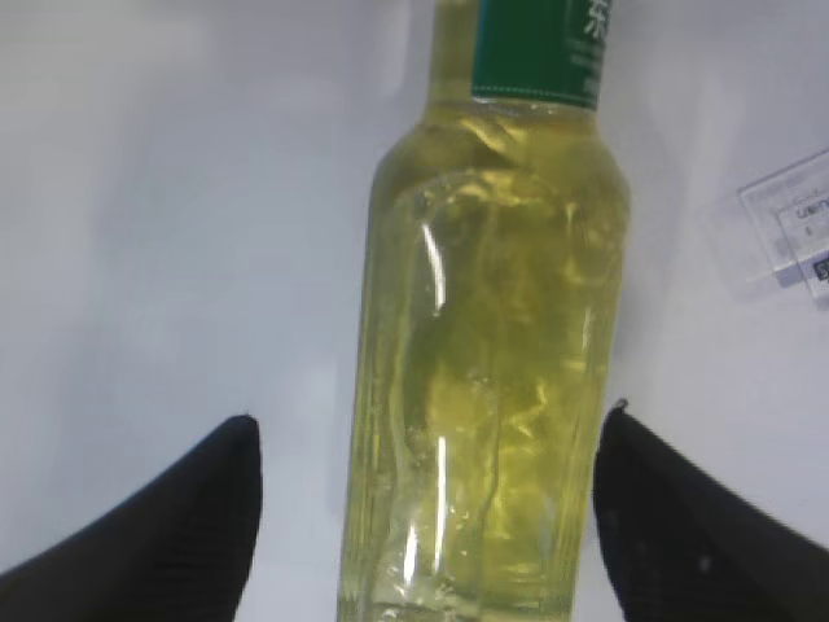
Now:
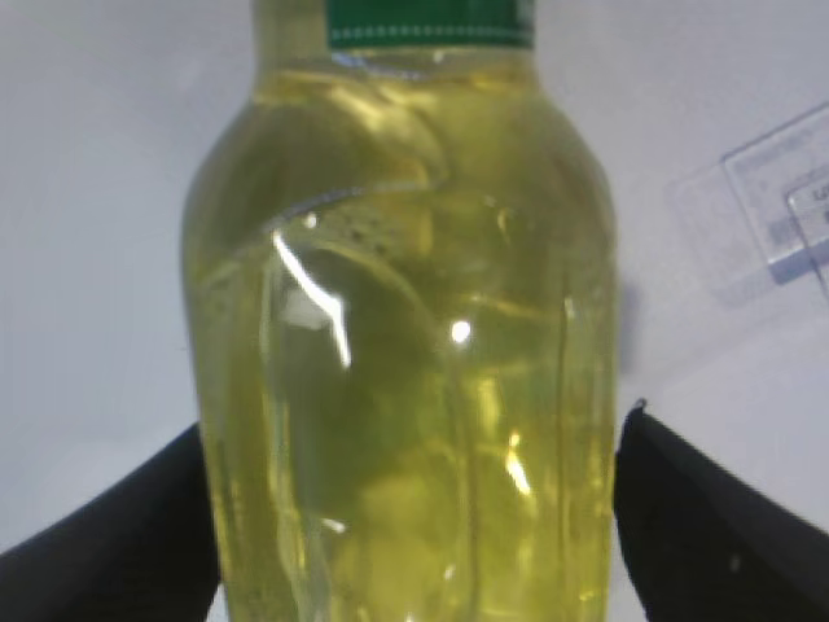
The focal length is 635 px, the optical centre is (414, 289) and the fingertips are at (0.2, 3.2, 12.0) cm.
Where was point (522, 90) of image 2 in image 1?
[583, 132]
